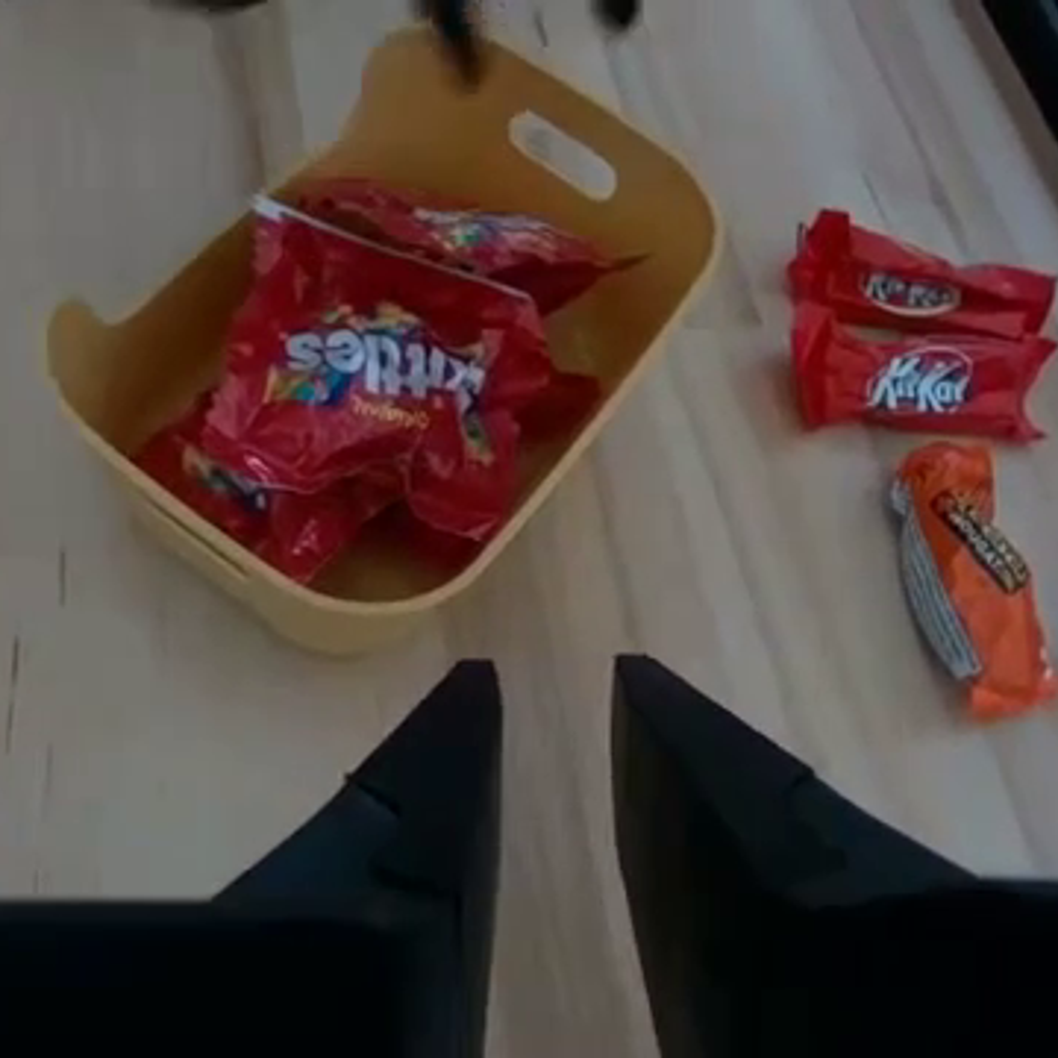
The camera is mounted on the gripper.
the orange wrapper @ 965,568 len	0.076m
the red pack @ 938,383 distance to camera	0.289m
